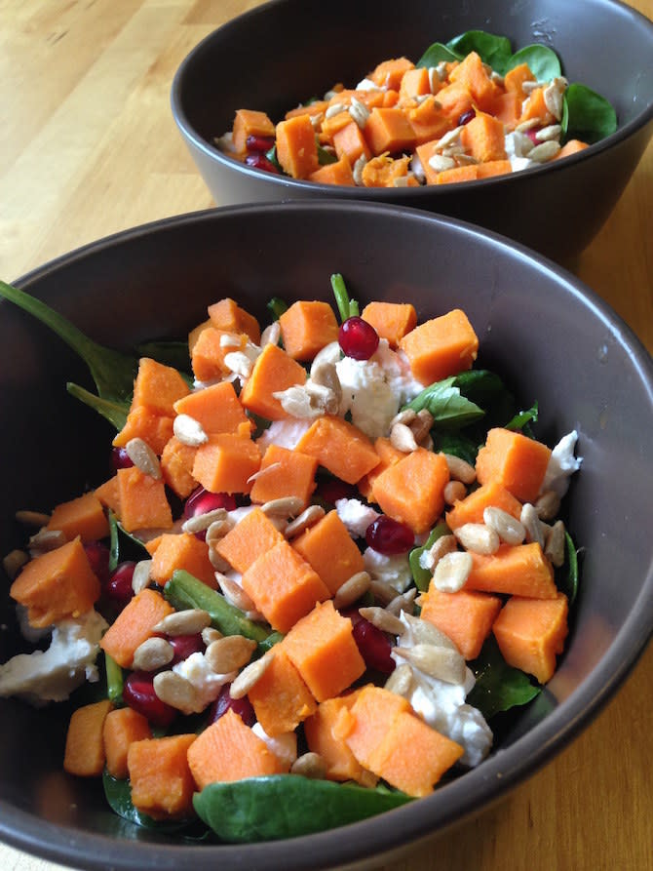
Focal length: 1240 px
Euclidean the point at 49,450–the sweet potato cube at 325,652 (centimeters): 9.1
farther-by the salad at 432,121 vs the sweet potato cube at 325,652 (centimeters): 14.0
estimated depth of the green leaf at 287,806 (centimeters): 21.7
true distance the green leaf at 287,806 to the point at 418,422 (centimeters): 9.6
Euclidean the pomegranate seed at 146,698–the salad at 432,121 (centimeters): 20.9
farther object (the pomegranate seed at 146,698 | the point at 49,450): point at 49,450
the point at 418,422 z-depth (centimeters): 27.8
